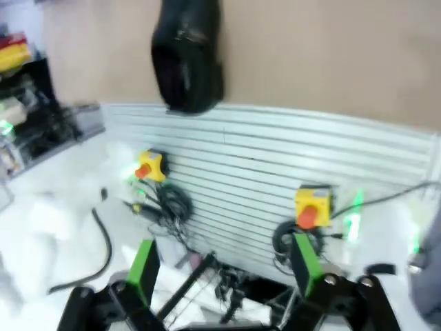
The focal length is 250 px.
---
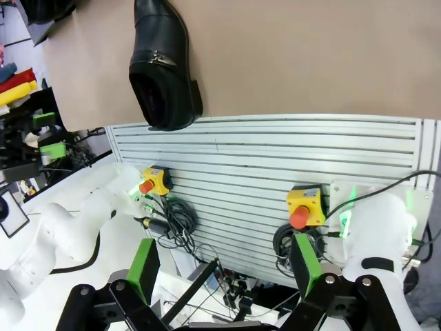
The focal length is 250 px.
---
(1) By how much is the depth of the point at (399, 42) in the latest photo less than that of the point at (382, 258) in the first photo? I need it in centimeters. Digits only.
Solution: 11.2
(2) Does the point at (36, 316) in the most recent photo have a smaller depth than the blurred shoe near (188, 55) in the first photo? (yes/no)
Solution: no
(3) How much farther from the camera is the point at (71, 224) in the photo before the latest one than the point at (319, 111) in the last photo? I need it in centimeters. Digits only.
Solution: 26.3
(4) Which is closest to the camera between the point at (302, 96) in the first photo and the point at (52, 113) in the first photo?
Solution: point at (302, 96) in the first photo
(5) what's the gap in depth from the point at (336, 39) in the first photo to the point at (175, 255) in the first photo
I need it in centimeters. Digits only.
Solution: 75.9
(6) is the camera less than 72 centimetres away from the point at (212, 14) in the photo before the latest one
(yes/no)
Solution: yes
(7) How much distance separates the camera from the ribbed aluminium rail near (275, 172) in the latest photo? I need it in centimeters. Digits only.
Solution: 59.8
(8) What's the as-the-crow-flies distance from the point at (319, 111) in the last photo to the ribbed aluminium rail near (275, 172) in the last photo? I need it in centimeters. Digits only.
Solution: 27.3
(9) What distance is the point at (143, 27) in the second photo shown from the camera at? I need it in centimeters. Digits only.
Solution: 37.3
